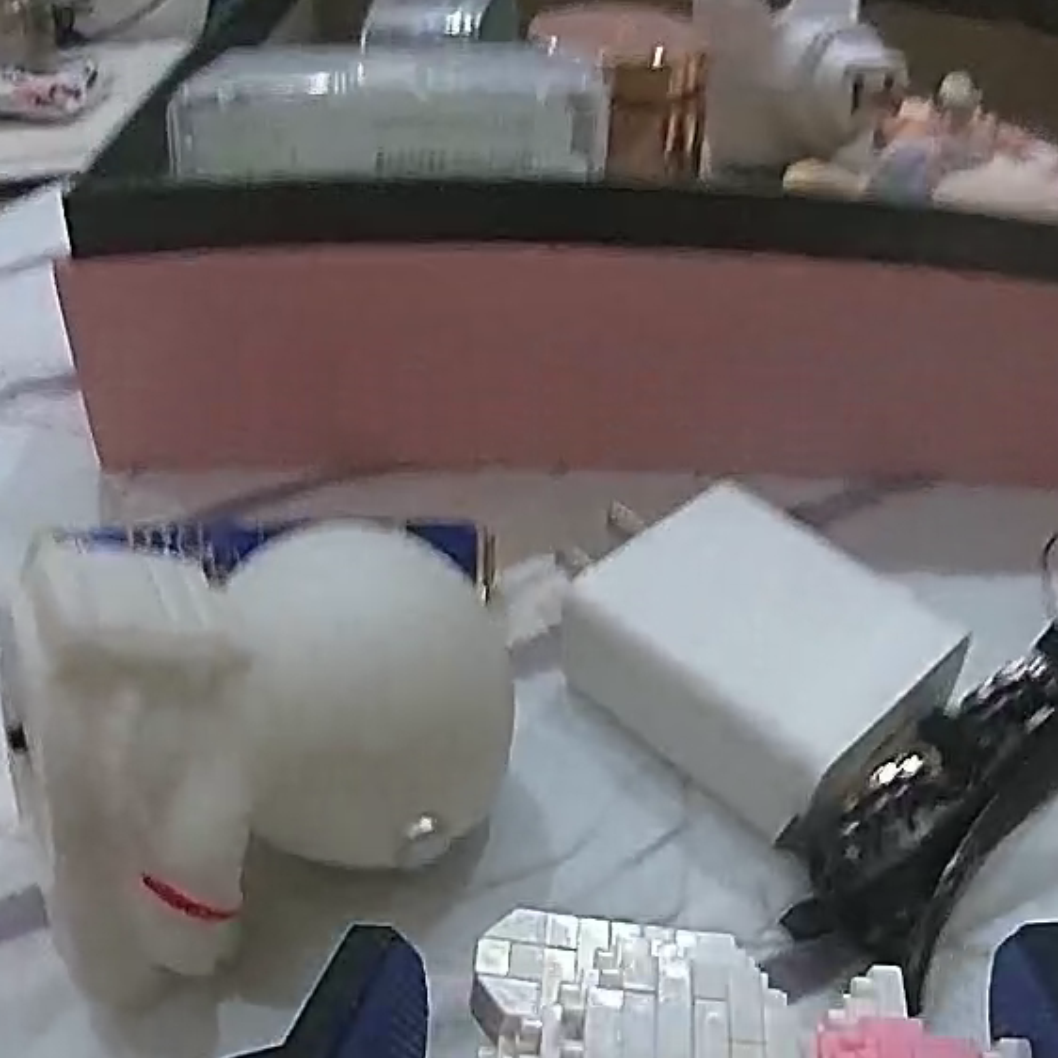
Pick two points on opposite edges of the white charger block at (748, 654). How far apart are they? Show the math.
True size ~ 4.1 cm
Edge pixels: (667, 761), (832, 545)
Size in pixels = sqrt((832 - 667)**2 + (761 - 545)**2) = 272 px
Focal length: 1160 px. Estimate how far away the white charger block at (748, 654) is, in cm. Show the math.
Distance from the camera = focal length * true size / size in pixels = 1160 * 4.1 / 272 = 17.5 cm
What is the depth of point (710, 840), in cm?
15.8
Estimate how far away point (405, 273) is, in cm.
18.3
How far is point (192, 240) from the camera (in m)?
0.173
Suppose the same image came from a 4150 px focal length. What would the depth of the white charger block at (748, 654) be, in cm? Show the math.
Distance from the camera = focal length * true size / size in pixels = 4150 * 4.1 / 272 = 62.6 cm
